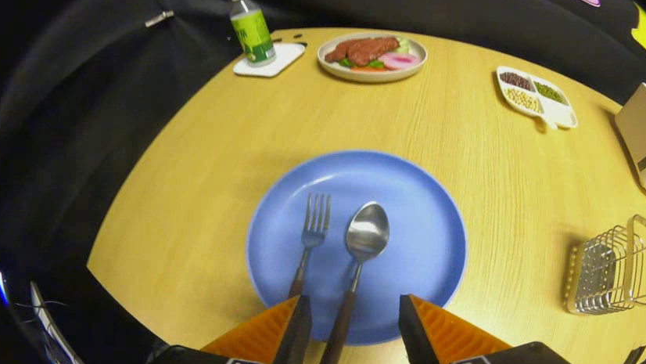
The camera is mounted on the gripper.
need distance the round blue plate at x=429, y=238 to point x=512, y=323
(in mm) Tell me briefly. Estimated: 141 millimeters.
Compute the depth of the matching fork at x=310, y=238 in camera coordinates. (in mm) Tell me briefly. Approximately 249 millimeters.
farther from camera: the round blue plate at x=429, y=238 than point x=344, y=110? Nope.
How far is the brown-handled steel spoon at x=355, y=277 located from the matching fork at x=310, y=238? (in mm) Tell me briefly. Estimated: 63 millimeters.
